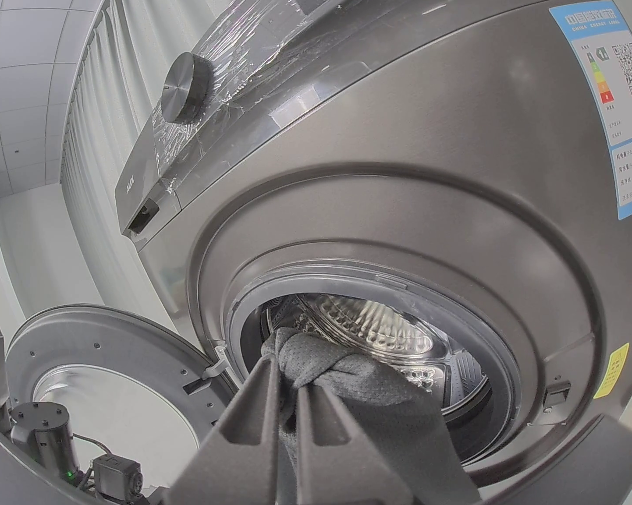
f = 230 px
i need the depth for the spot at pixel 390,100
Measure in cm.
Around 10.1 cm.

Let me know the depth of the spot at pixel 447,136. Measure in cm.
About 9.9 cm.

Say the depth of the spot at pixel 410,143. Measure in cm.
Depth: 10.8 cm.

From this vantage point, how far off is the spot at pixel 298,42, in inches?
3.8 in or so.

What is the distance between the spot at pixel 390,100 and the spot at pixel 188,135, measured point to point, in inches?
Best guess: 6.1 in.

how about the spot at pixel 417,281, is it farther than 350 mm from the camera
no

